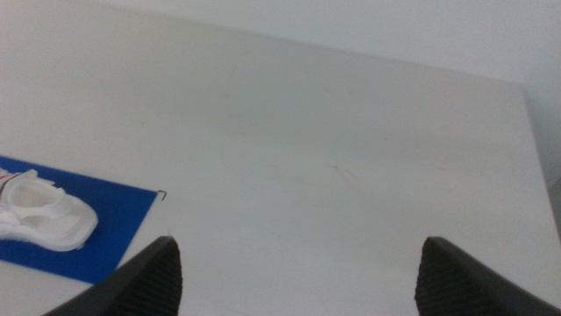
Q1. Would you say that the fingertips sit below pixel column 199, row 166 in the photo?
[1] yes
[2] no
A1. 1

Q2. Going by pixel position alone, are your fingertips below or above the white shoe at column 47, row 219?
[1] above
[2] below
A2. 2

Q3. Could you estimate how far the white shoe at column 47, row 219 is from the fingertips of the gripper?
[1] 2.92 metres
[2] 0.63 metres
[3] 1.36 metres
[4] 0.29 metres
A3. 4

